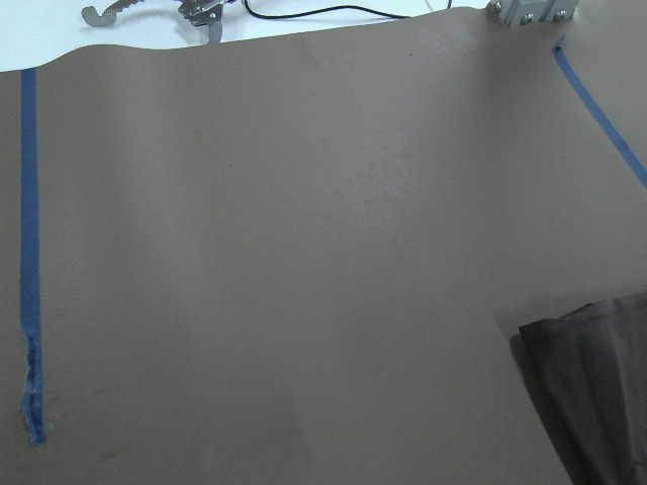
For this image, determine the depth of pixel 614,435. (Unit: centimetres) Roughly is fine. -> Approximately 24 centimetres.
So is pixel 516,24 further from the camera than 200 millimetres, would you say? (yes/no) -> Yes.
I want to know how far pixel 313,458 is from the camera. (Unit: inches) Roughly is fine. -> Approximately 9 inches.
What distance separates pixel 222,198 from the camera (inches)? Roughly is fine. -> Approximately 12 inches.
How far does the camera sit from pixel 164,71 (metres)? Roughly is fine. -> Approximately 0.34 metres.
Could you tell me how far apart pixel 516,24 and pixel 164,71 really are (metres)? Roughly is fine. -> Approximately 0.29 metres.
